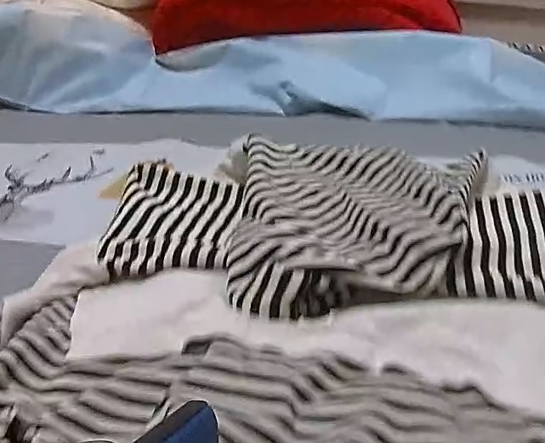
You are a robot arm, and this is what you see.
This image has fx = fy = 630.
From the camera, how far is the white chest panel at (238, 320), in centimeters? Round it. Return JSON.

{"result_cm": 45}

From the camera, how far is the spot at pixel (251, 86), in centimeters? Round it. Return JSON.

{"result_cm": 107}

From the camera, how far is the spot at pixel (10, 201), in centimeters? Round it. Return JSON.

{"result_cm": 78}

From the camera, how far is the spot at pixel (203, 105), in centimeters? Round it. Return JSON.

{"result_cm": 108}

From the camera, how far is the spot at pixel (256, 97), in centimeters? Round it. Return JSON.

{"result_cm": 106}

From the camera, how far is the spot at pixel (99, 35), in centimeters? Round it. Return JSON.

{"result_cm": 116}

